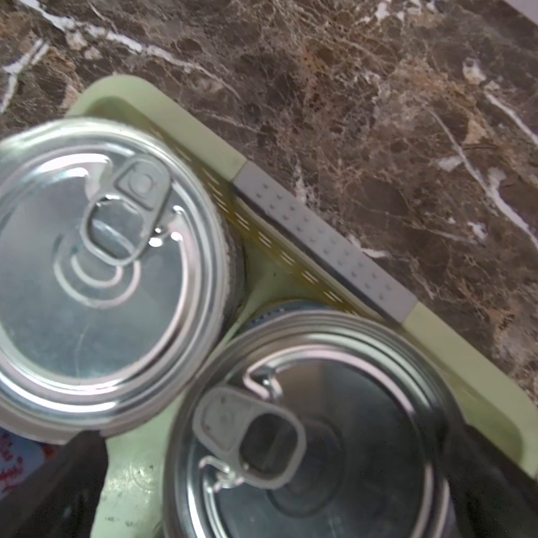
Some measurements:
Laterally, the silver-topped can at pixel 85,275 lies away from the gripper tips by 5.2 centimetres left.
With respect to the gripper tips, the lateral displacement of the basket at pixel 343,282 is 2.7 centimetres right.
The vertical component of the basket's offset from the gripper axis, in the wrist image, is 1.7 centimetres up.
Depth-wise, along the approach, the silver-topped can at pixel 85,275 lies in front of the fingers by 2.0 centimetres.
